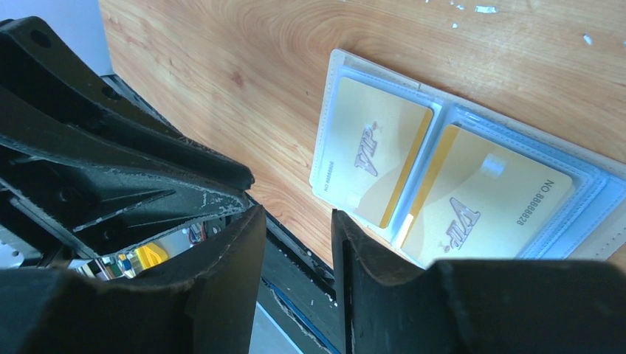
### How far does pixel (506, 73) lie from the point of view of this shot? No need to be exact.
About 134 mm

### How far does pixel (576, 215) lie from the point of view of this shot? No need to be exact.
About 127 mm

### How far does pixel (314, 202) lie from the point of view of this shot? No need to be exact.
About 258 mm

